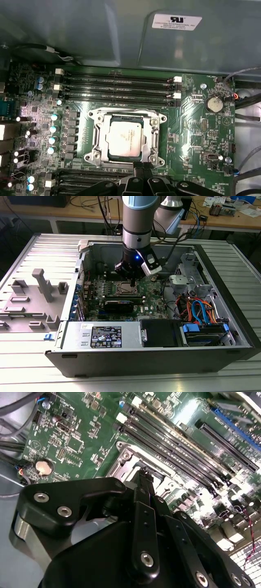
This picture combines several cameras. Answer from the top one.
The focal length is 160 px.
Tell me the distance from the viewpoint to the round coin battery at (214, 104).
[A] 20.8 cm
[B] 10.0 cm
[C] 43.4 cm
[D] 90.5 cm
[A] 20.8 cm
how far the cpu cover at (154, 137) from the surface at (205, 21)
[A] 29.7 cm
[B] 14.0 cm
[B] 14.0 cm
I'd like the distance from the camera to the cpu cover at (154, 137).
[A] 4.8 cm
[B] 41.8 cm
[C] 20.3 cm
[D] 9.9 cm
[C] 20.3 cm
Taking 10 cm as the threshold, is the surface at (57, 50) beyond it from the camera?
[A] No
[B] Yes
[B] Yes
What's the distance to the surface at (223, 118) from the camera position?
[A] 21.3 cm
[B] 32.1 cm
[A] 21.3 cm
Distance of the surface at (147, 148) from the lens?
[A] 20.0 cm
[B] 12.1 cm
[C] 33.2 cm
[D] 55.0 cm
[A] 20.0 cm
